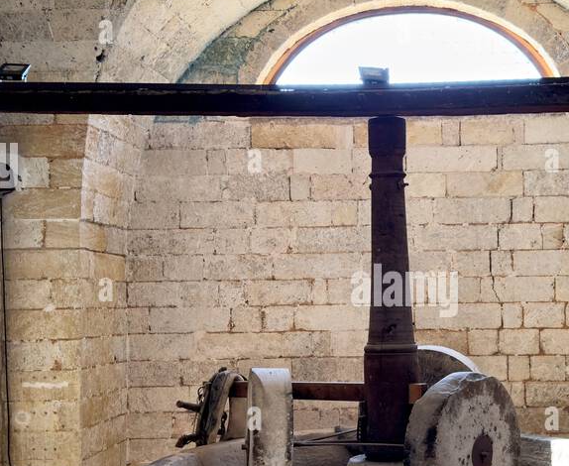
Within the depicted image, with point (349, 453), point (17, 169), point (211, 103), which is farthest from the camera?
point (17, 169)

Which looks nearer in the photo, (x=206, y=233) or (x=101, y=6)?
(x=101, y=6)

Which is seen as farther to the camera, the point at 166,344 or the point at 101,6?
the point at 166,344

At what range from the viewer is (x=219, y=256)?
772 cm

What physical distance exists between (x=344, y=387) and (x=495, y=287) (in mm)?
3313

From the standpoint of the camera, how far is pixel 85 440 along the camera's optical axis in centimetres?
671

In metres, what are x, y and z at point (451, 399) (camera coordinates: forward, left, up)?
(3.73, -0.75, -0.74)

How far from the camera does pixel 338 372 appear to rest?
7.43 meters

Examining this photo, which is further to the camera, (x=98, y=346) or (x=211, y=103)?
(x=98, y=346)

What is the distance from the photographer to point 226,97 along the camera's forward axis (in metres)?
4.52

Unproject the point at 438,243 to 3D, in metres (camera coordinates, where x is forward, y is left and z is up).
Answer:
(7.44, -1.35, -0.09)

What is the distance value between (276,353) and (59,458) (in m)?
1.97

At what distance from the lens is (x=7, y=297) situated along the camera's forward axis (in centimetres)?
682

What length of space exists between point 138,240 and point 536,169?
3558mm

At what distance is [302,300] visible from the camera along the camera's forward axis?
24.8 feet

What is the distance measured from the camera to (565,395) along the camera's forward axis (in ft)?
23.3

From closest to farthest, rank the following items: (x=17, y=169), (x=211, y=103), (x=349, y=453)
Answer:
(x=211, y=103) < (x=349, y=453) < (x=17, y=169)

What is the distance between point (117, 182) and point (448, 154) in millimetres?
2801

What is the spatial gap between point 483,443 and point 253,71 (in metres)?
4.79

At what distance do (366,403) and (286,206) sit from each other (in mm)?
3579

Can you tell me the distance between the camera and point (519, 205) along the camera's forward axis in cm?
735

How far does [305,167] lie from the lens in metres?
7.69

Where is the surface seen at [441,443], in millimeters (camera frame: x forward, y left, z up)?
(3677, -694, -933)
